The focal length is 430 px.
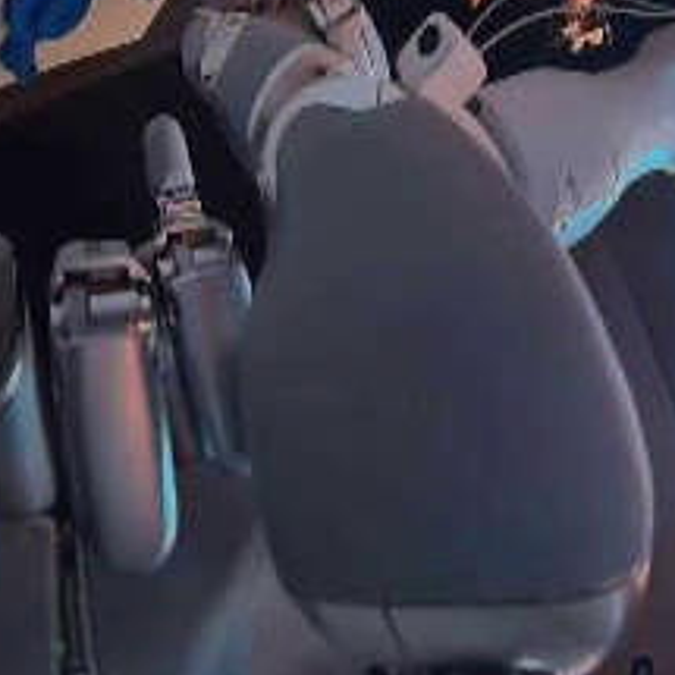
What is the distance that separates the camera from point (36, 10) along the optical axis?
0.509ft

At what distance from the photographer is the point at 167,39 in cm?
38.4

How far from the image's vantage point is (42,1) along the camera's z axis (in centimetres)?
15.3

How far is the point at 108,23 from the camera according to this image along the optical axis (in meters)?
0.252
